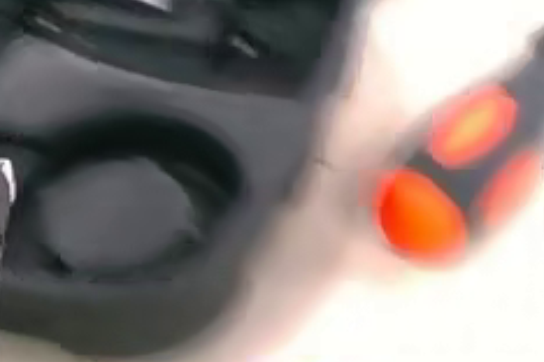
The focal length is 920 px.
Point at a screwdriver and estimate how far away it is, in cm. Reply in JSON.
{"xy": [470, 163], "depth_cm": 20.9}
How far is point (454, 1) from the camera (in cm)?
28.3
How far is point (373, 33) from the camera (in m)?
0.27
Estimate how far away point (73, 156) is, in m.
0.21
